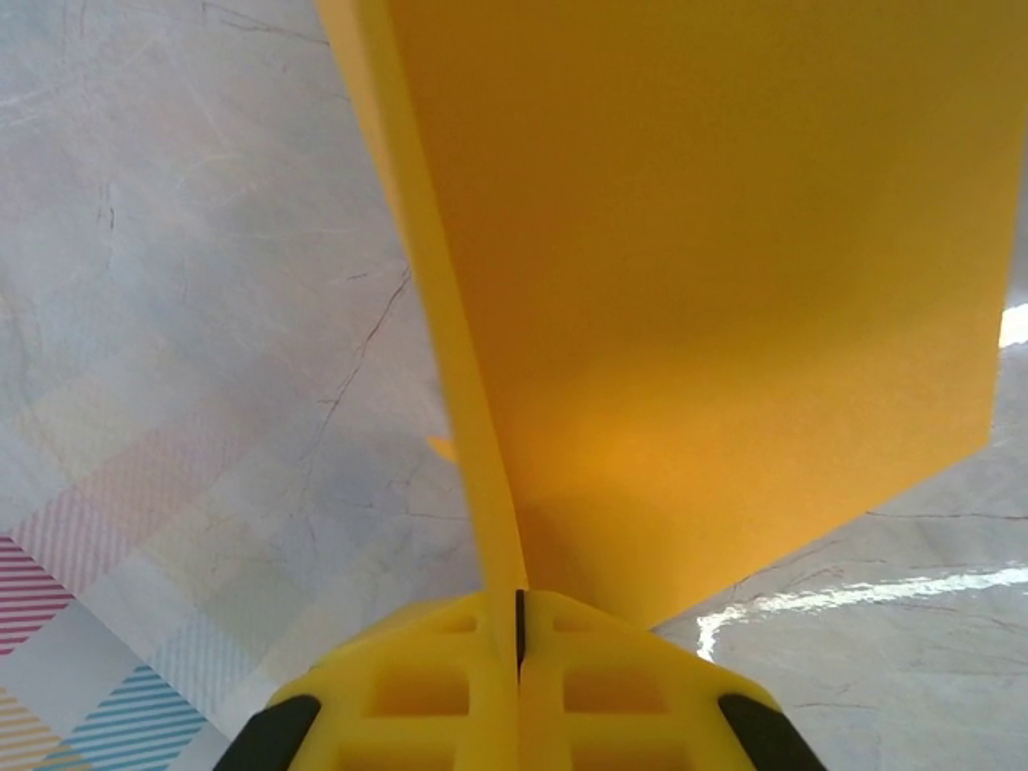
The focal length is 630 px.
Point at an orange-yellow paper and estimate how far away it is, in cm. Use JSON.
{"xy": [709, 228], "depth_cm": 9.1}
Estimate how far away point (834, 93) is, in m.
0.075
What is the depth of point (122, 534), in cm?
35.1
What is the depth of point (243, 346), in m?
0.176
